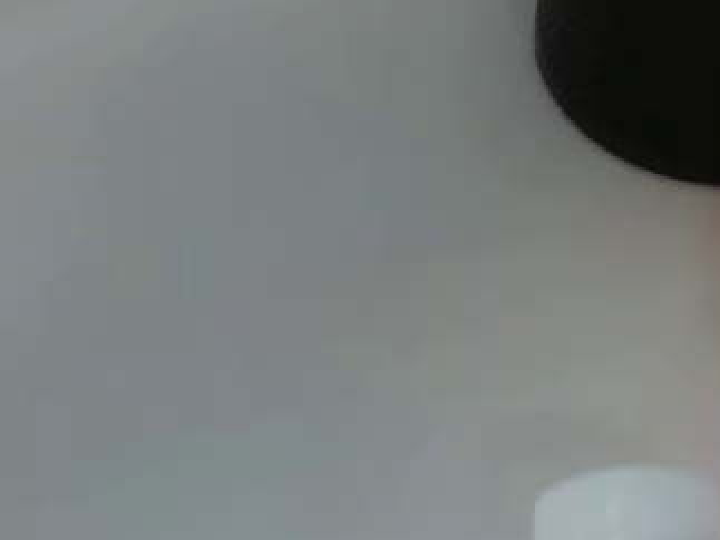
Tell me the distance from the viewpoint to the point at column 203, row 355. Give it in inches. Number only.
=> 10.4
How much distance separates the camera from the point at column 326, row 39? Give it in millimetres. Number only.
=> 301
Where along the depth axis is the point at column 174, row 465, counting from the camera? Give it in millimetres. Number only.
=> 253
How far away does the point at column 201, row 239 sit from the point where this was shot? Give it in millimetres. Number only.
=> 278
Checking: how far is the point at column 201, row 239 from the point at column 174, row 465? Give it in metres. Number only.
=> 0.050
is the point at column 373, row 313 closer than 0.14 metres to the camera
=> no
